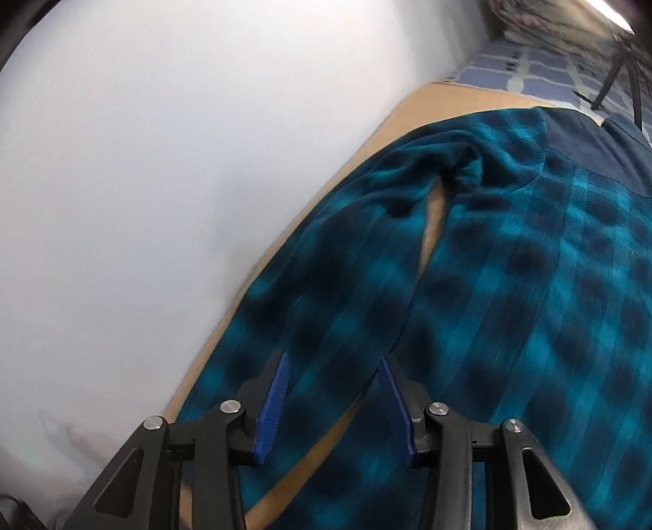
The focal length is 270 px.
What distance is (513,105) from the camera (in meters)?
0.256

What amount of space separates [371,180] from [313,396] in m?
0.210

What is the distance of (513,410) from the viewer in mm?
113

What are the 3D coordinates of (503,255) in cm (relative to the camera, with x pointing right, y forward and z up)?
(13.5, 17.2, 1.0)

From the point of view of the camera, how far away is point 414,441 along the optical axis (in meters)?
0.057

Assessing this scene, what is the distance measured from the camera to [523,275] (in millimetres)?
156

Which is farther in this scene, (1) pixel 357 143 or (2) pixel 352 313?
(1) pixel 357 143

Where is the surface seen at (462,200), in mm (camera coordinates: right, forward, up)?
(126, 220, 62)

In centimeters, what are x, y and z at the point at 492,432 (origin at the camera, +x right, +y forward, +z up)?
(5.1, 5.7, -4.9)

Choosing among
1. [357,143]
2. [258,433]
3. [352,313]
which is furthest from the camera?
[357,143]

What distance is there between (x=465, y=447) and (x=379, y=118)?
45.1 centimetres

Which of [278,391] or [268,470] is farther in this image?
[268,470]

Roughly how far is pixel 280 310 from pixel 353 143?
0.280 meters

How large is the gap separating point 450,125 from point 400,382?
307 mm

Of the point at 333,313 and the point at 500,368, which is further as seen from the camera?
the point at 333,313

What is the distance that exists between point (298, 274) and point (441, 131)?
0.234 metres

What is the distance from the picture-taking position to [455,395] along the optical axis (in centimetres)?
13.7

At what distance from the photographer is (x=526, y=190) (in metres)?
0.191

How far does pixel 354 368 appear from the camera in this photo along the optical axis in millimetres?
179

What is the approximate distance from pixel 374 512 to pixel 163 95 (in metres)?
0.425

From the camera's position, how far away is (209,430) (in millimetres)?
57

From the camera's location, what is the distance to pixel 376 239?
223mm

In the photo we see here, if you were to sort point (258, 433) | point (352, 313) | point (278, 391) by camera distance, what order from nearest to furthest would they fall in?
point (258, 433), point (278, 391), point (352, 313)
